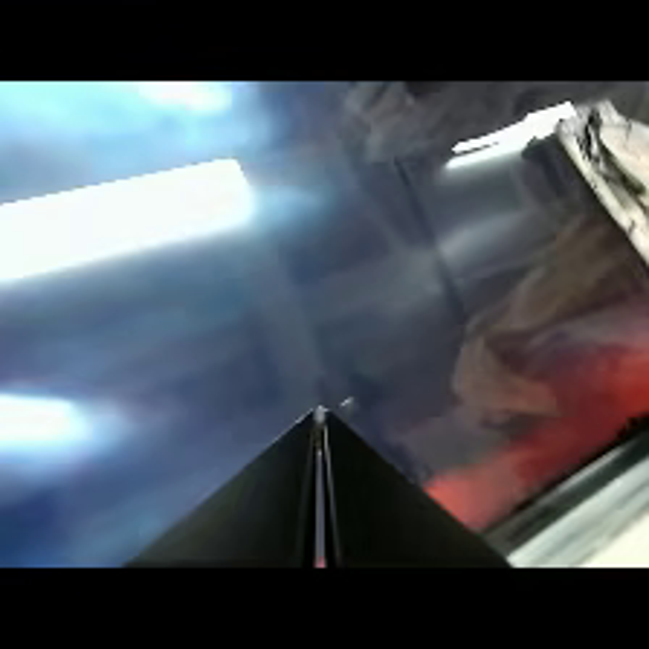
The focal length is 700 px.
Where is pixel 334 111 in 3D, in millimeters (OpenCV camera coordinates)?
(26, -183, 568)

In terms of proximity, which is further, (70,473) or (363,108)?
(363,108)

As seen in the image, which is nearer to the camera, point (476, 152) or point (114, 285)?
point (114, 285)

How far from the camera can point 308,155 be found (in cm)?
54.7

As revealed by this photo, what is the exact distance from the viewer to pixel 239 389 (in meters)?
0.48

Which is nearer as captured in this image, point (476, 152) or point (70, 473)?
point (70, 473)

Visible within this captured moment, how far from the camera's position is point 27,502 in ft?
1.33

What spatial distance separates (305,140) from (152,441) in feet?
0.87

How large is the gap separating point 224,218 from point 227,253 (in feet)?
0.09

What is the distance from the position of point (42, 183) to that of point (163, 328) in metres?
0.12

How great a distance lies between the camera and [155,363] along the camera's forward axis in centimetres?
45.7

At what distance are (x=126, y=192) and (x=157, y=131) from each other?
54 millimetres

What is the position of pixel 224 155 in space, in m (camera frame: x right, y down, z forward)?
(-0.057, -0.134, 0.514)

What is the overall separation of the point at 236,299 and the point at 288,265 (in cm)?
5.1

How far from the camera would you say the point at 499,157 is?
63.7 cm

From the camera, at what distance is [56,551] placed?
408 millimetres

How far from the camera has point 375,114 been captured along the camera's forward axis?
23.06 inches

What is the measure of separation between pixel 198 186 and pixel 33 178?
0.11 metres

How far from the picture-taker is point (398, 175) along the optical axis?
581mm

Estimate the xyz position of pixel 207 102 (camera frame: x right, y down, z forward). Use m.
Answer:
(-0.071, -0.173, 0.516)

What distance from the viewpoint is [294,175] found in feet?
1.76
